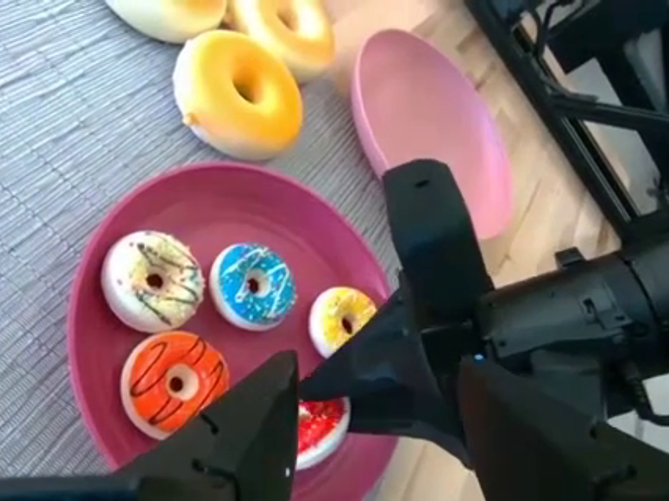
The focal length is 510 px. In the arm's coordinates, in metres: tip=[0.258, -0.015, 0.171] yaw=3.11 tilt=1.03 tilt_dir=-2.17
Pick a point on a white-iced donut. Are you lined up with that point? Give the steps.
White-iced donut: pixel (154, 281)
Where the gripper would land if it went straight down: (106, 459)
Gap right in the picture ≈ 0.000 m
Gap up in the picture ≈ 0.080 m
Picture right, in the arm's axes = (cos(yaw), sin(yaw)) = (cos(3.11), sin(3.11)) = (-1.000, 0.032)
Picture up, in the arm's axes = (-sin(yaw), cos(yaw)) = (-0.032, -1.000)
Move = gap right · picture right + gap up · picture up = 0.000 · (-1.000, 0.032) + 0.080 · (-0.032, -1.000) = (-0.003, -0.080) m
Goal = tip + move = (0.258, -0.015) + (-0.003, -0.080) = (0.255, -0.095) m
Length of the move = √((-0.003)² + (-0.080)²) = 0.080 m
Lined up (within 0.02 m)? 0.080 ≥ 0.02, so no
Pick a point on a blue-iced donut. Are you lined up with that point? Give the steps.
Blue-iced donut: pixel (253, 288)
Where the gripper would land if it went straight down: (106, 459)
Gap right in the picture ≈ 0.056 m
Gap up in the picture ≈ 0.096 m
Picture right, in the arm's axes = (cos(yaw), sin(yaw)) = (cos(3.11), sin(3.11)) = (-1.000, 0.032)
Picture up, in the arm's axes = (-sin(yaw), cos(yaw)) = (-0.032, -1.000)
Move = gap right · picture right + gap up · picture up = 0.056 · (-1.000, 0.032) + 0.096 · (-0.032, -1.000) = (-0.059, -0.094) m
Goal = tip + move = (0.258, -0.015) + (-0.059, -0.094) = (0.199, -0.109) m
Length of the move = √((-0.059)² + (-0.094)²) = 0.111 m
Lined up (within 0.02 m)? 0.111 ≥ 0.02, so no
